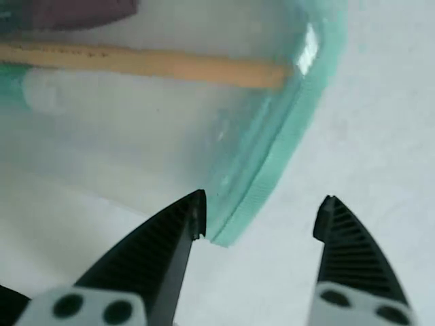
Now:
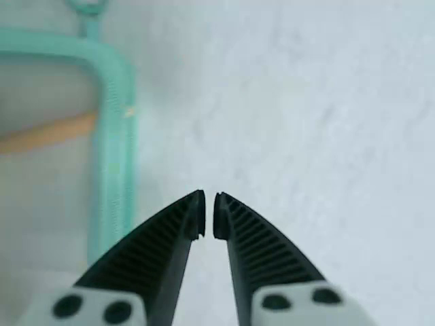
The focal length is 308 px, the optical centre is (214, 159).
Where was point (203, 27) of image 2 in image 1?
[425, 22]
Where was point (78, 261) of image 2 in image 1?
[142, 198]
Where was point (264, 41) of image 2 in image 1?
out of view
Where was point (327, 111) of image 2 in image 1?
out of view
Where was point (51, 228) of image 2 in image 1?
[133, 158]
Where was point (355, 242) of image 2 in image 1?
[413, 272]
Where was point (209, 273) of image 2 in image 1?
[266, 252]
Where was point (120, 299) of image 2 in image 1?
on the gripper
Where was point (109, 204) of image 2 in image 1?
[211, 158]
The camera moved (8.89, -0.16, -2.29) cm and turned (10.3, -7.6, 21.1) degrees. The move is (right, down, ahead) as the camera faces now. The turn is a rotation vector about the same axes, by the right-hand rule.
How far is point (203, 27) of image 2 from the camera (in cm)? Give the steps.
In image 1: (425, 22)
Lens distortion: small
With the camera's turn undone = (425, 22) rotated by (-10.3, 7.6, -21.1) degrees = (412, 1)
Shift in x = 412 - 203 = 209 px
Pixels from centre = 412 - 214 = 198 px
Depth = (focal length × move right - pixels from centre × move ahead) / shift = (308 × 8.89 - 198 × (-2.29)) / 209 = (2738.12 - (-453.42)) / 209 = 3191.54 / 209 = 15.3 cm
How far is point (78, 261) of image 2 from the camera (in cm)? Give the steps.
In image 1: (142, 198)
Lens distortion: small
With the camera's turn undone = (142, 198) rotated by (-10.3, 7.6, -21.1) degrees = (210, 271)
Shift in x = 210 - 78 = 132 px
Pixels from centre = 210 - 214 = -4 px
Depth = (focal length × move right - pixels from centre × move ahead) / shift = (308 × 8.89 - (-4) × (-2.29)) / 132 = (2738.12 - 9.16) / 132 = 2728.96 / 132 = 20.7 cm
